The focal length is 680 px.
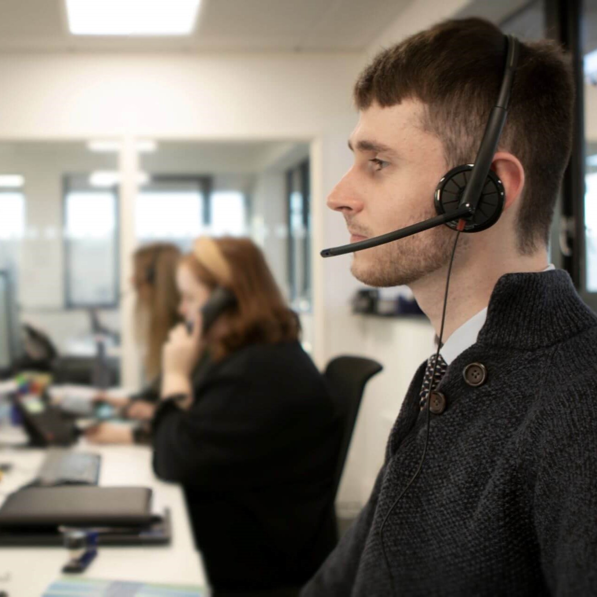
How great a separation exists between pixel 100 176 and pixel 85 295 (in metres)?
1.03

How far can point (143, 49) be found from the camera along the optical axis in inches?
58.6

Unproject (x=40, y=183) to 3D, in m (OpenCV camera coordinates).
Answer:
(-0.49, -0.22, 1.28)

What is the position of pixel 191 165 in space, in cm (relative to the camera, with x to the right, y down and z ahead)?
(-45, -56, 288)

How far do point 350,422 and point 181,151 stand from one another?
6.05 ft

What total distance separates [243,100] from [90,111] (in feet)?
1.84

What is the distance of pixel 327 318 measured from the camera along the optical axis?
3.00 meters

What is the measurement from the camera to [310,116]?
2.11 metres

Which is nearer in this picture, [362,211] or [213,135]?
[362,211]

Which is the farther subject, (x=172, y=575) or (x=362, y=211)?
(x=172, y=575)

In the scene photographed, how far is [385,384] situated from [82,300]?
123 cm

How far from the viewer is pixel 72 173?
1.68 metres

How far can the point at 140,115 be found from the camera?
8.53 ft

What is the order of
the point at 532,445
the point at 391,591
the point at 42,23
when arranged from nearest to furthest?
the point at 532,445 < the point at 391,591 < the point at 42,23

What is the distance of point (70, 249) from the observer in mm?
2535

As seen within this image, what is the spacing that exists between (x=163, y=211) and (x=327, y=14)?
1859 mm

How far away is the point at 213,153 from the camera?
2832mm

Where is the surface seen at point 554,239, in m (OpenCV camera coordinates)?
(0.67, -0.16, 1.79)

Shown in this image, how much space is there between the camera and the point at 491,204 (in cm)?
63

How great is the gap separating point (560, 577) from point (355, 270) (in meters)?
0.35

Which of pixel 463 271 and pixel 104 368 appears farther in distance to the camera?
pixel 104 368

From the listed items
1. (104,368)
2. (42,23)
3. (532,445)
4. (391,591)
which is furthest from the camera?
(104,368)

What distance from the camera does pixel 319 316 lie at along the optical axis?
2988mm
